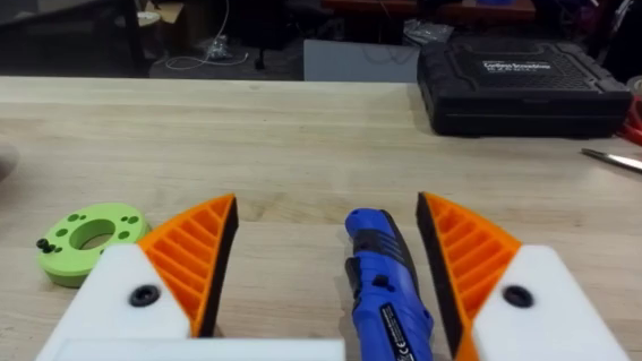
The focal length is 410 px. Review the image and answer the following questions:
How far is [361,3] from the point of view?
1.33 meters

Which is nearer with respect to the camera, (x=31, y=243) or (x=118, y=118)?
(x=31, y=243)

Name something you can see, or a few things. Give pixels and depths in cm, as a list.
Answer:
- blue screwdriver (388, 289): 29.9 cm
- small black screw (42, 246): 34.8 cm
- lime-green disc (90, 238): 38.7 cm

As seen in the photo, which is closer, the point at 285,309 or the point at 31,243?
the point at 285,309

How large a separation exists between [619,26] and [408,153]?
228.9 centimetres

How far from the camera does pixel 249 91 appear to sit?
625 millimetres

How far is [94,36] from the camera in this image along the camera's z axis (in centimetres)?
113.2

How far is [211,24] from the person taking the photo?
10.294ft

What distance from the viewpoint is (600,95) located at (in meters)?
0.48

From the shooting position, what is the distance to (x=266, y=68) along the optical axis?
2757 mm

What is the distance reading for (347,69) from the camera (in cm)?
152.9

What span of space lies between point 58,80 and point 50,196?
1.017 feet

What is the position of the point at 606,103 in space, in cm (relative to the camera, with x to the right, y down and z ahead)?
(33.4, -9.0, 48.3)

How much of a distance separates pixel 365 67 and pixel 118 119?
1.09 meters

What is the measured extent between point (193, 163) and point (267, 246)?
16.4 centimetres

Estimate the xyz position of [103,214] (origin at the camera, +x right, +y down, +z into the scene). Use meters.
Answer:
(-0.204, 0.032, 0.388)

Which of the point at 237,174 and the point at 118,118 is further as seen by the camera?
the point at 118,118

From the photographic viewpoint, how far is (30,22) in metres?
1.00
